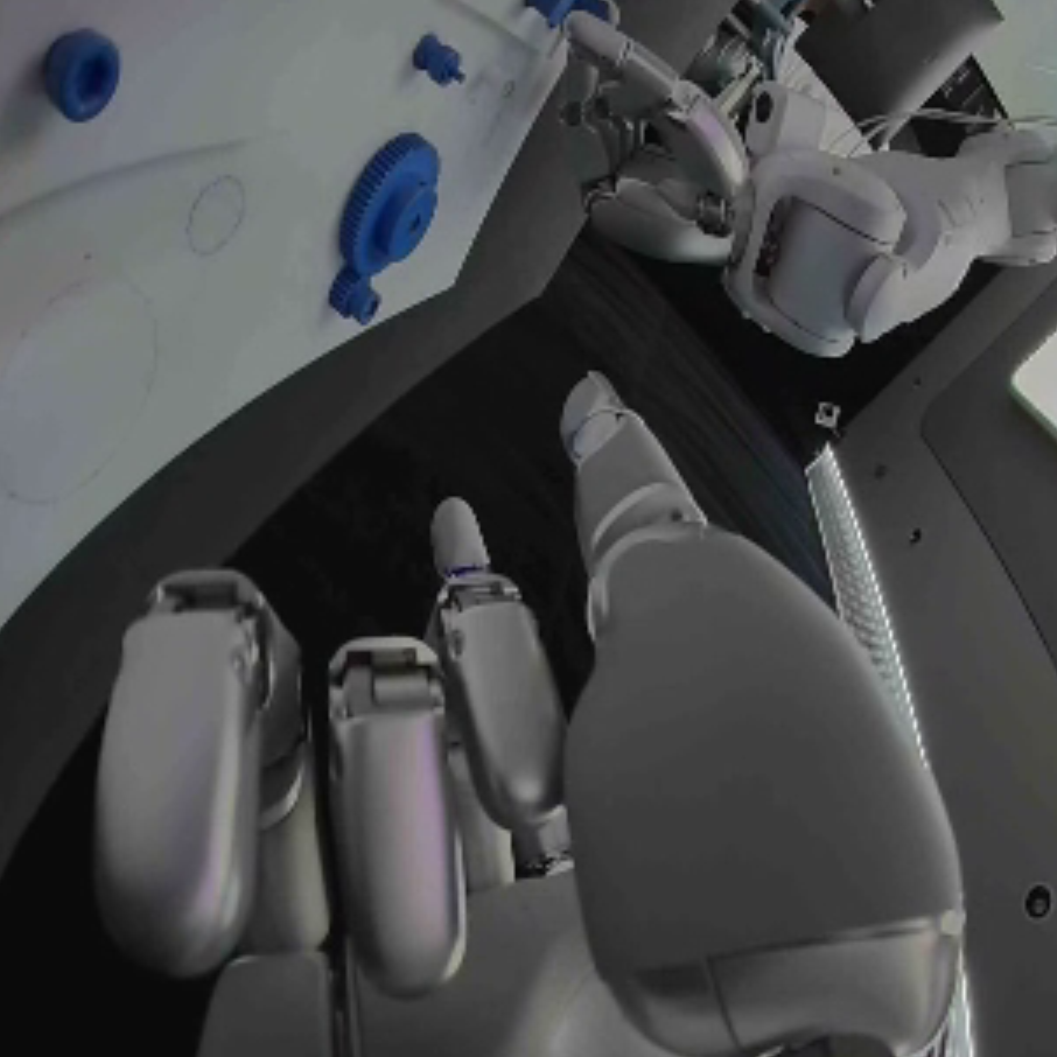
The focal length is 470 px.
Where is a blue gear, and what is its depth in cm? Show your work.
Position in the image: (390, 211)
Endpoints: (340, 310), (424, 141)
Apparent size = √((424 − 340)² + (310 − 141)²) = 189 px
Real size ≈ 7.6 cm
Distance = focal length × real size / apparent size = 470 × 7.6 / 189 = 18.9 cm
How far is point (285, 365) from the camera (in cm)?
19.7
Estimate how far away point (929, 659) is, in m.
1.697
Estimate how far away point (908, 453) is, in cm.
226.7
